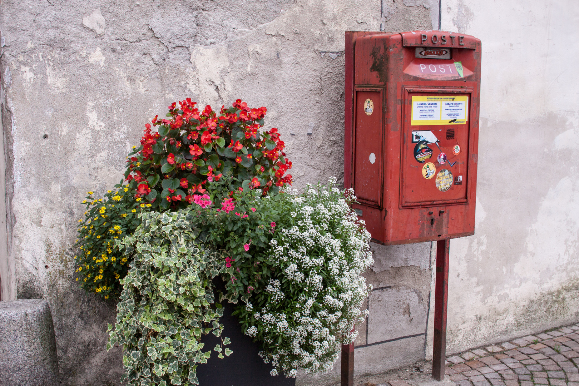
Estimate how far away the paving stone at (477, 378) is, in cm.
331.6
